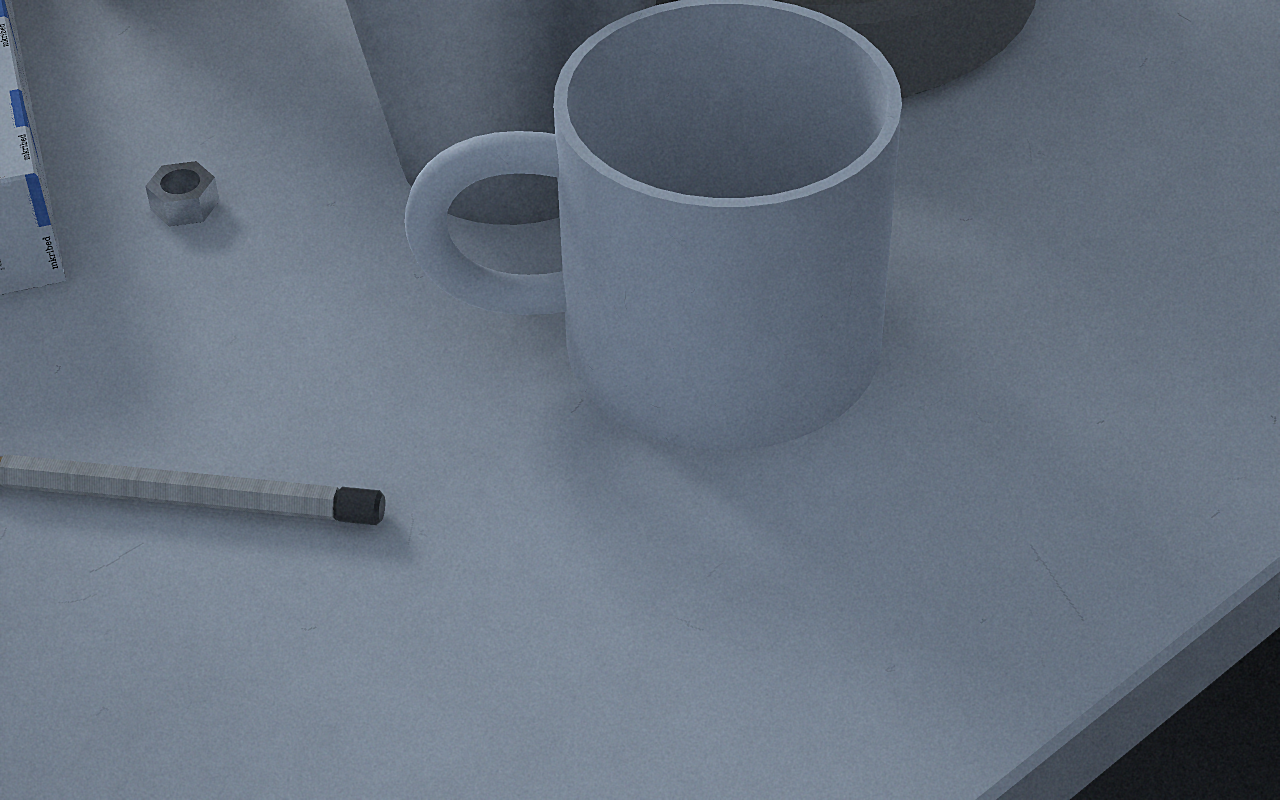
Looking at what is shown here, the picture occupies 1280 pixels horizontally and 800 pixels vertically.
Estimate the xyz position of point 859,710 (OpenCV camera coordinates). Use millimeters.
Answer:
(47, 66, 468)

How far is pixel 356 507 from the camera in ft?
1.649

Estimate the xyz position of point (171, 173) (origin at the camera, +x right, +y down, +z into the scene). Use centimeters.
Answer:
(-12.6, -6.1, 58.9)

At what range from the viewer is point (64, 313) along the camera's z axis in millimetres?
562

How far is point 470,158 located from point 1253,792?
1.051m

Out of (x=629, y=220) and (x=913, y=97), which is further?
(x=913, y=97)

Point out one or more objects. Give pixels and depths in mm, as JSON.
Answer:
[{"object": "mug", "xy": [698, 272], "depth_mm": 485}]

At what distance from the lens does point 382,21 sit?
0.537 m

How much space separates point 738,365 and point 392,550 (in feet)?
0.296

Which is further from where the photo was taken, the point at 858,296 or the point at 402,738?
the point at 858,296

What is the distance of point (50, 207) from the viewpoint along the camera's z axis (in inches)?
22.88

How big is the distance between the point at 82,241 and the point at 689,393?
0.589 feet

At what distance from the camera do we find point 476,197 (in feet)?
1.892

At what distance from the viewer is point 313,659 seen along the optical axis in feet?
1.575

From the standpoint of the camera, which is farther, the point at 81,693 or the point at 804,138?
the point at 804,138

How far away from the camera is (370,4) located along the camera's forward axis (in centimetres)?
53.6

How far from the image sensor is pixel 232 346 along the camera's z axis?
1.811ft

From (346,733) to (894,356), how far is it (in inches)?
6.70
